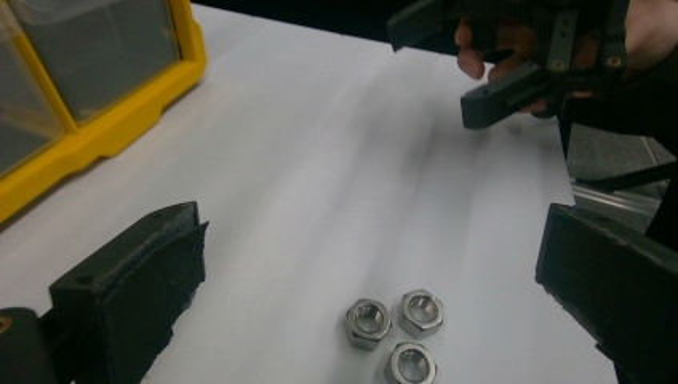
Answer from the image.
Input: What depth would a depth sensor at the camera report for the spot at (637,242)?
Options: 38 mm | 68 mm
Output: 68 mm
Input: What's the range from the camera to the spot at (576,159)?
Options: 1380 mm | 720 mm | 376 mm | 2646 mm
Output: 1380 mm
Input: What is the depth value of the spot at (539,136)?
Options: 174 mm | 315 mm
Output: 315 mm
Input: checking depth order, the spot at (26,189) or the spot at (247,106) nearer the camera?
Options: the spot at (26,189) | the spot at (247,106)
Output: the spot at (26,189)
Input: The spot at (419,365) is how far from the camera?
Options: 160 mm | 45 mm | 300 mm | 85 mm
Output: 160 mm
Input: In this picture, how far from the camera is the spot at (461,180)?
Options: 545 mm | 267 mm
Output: 267 mm
